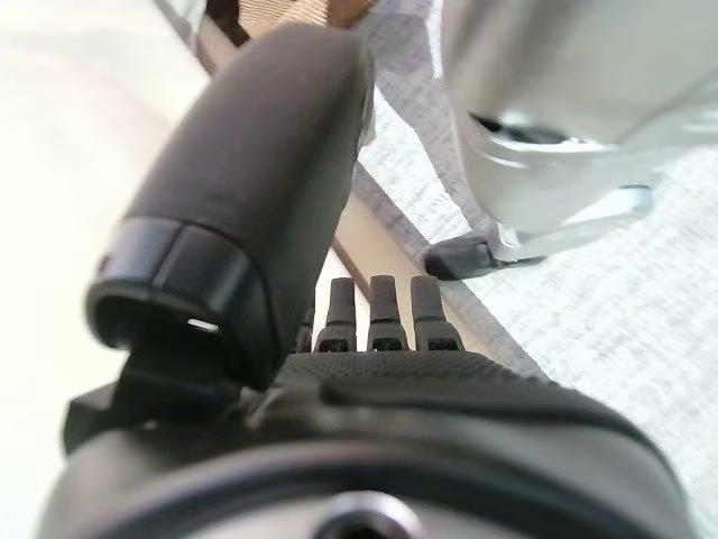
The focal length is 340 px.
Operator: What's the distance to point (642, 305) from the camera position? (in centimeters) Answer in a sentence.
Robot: Measured from the camera, point (642, 305) is 51.7 centimeters away.
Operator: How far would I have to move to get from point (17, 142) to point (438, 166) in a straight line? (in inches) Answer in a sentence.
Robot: From point (17, 142) to point (438, 166) it is 23.8 inches.
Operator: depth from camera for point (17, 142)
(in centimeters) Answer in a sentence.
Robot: From where the picture was taken, point (17, 142) is about 35.0 centimeters away.
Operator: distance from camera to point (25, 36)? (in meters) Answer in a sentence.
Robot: Relative to the camera, point (25, 36) sits at a depth of 0.403 meters.
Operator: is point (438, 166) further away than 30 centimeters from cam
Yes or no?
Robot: yes
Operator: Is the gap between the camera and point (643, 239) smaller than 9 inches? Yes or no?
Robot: no
